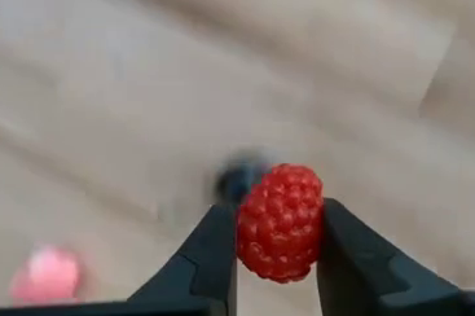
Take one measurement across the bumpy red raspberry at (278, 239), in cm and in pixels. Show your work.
Real size ≈ 2.8 cm
Opposite edges: (277, 281), (282, 165)
Size in pixels = √((282 − 277)² + (281 − 165)²) = 116 px
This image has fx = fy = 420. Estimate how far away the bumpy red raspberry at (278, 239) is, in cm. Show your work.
Distance = focal length × real size / size in pixels = 420 × 2.8 / 116 = 10.1 cm
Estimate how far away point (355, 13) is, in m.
0.186
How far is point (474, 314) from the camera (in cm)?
4.3
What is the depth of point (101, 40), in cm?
21.1
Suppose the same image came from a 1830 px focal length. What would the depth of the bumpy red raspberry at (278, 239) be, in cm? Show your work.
Distance = focal length × real size / size in pixels = 1830 × 2.8 / 116 = 44.2 cm
